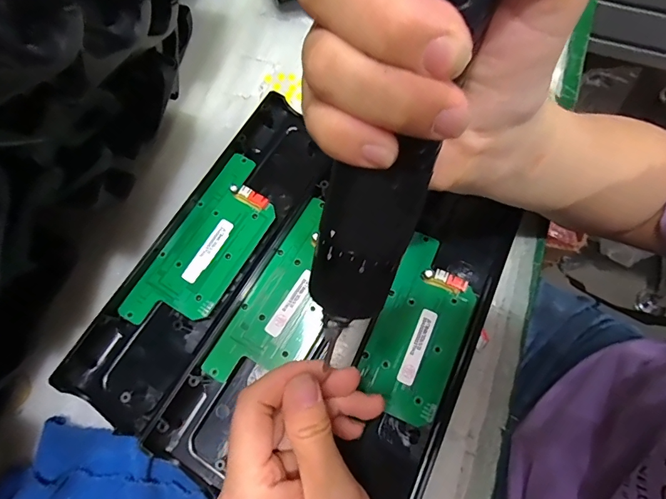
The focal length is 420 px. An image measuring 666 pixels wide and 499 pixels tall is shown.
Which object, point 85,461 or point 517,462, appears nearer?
point 85,461

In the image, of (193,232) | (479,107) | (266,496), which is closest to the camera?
(479,107)

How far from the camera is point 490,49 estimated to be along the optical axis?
127 mm

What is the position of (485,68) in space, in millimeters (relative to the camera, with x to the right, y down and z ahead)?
(48, -57, 131)

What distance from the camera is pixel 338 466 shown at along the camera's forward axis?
186 mm

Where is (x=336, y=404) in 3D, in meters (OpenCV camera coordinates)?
(0.002, 0.081, 0.219)

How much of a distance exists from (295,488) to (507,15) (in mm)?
196

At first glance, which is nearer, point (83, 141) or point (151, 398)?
point (83, 141)

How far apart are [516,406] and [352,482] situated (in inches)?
11.90

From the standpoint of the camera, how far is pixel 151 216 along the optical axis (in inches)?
12.09

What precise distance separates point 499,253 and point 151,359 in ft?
0.81

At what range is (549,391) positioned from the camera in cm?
42.4

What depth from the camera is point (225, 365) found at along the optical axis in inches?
10.54

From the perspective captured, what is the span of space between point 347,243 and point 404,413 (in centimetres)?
15.1

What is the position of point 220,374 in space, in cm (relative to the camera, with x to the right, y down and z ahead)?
(-7.2, 8.0, 26.6)

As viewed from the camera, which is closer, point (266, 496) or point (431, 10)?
point (431, 10)

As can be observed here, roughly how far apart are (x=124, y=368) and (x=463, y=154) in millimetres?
247

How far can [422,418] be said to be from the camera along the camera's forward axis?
0.25 metres

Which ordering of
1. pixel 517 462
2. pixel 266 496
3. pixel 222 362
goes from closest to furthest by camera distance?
1. pixel 266 496
2. pixel 222 362
3. pixel 517 462

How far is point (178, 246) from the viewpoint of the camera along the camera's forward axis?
0.29 metres

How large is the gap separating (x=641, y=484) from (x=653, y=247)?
0.519 feet

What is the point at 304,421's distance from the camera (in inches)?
7.43

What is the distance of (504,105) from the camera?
13.8 centimetres
